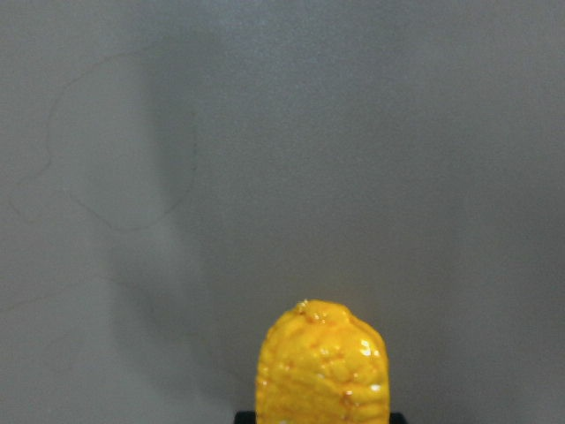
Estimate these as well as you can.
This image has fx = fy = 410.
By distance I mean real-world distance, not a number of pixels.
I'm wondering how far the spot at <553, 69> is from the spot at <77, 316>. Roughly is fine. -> 9 in
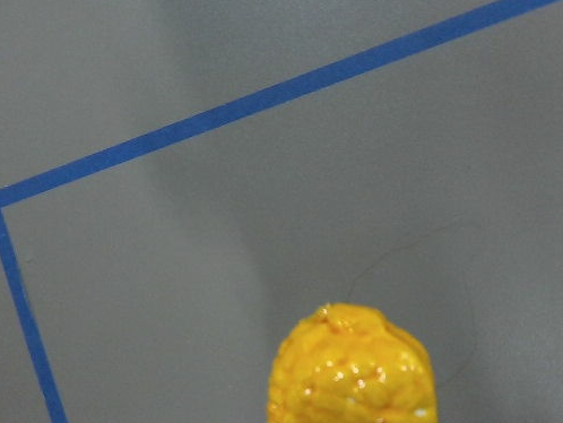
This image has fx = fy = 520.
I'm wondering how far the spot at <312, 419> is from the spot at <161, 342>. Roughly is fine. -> 6 in
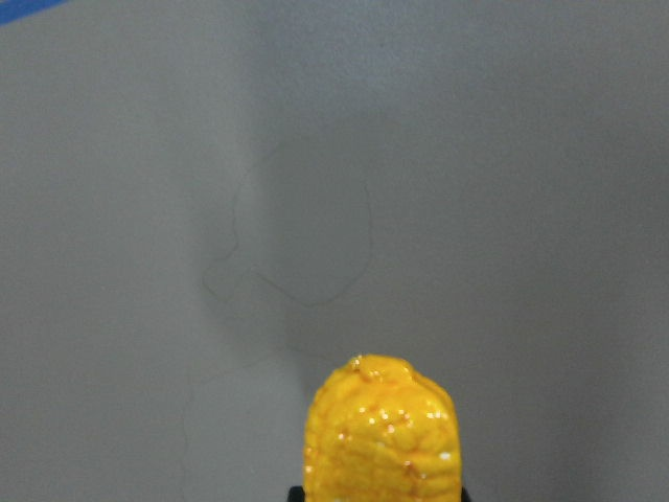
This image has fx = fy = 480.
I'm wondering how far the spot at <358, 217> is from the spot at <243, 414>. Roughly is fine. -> 4 in
